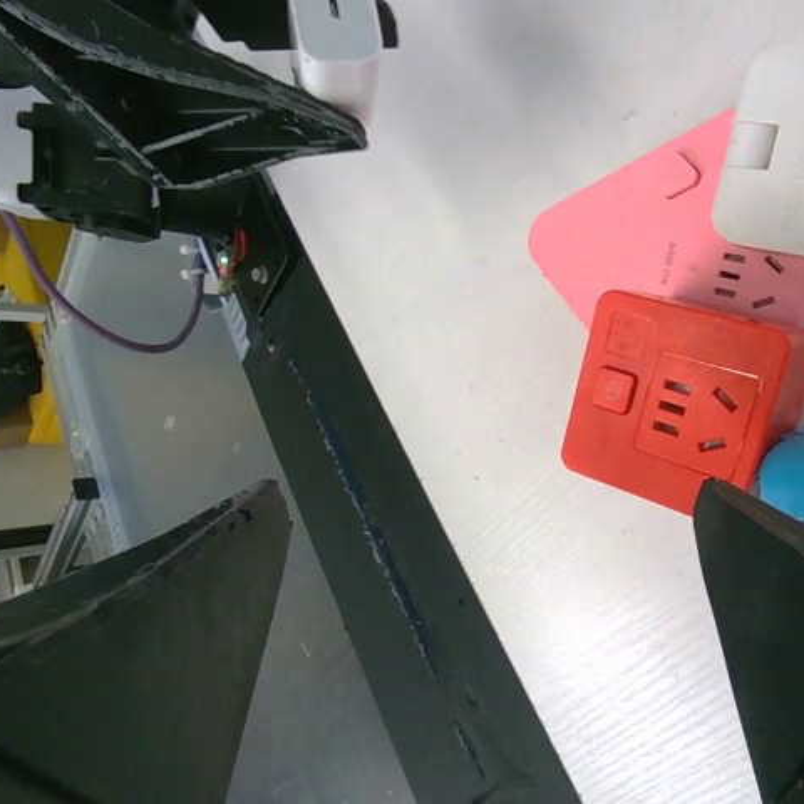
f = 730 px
Query: If the image were displayed upside down on a monitor, which of the pink socket located at (625, 238) or the red cube socket located at (699, 376) would a viewer see further down the screen?
Result: the pink socket
Query: Suppose the picture is shown in a mirror. Does the pink socket located at (625, 238) then appear on the left?
Result: yes
